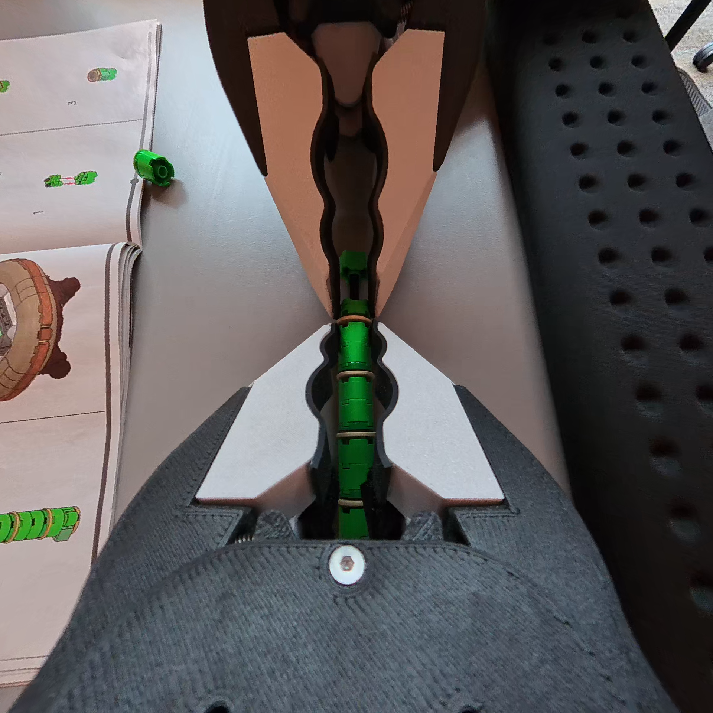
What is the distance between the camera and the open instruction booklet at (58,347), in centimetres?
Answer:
15 cm.
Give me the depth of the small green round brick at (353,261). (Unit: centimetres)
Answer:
15 cm.
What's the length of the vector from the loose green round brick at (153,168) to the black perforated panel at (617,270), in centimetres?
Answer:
25 cm.
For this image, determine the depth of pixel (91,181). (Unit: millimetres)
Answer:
182 mm.
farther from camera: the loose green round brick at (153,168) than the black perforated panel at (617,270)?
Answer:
Yes.
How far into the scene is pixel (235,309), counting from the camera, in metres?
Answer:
0.16 m.
